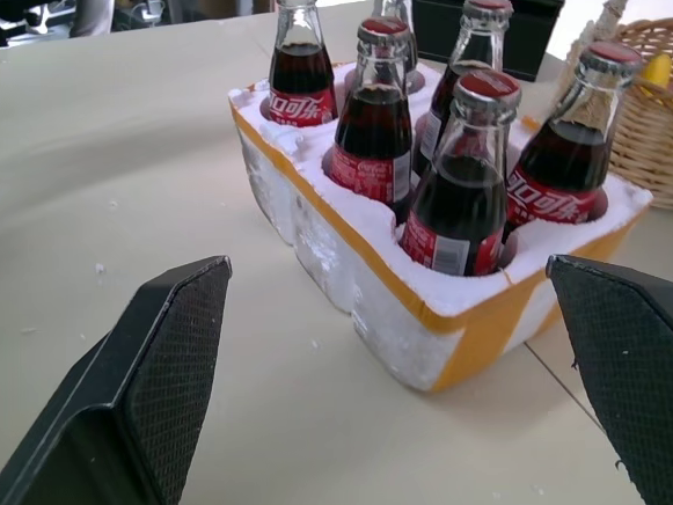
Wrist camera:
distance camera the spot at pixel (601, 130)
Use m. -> 0.237 m
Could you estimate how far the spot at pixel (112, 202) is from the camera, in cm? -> 41.9 cm
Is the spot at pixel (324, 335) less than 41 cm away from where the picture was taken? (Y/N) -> Y
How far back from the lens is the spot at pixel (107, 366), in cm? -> 6.1 cm
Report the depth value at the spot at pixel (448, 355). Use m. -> 0.241 m
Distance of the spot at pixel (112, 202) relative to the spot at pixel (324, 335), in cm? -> 24.7 cm
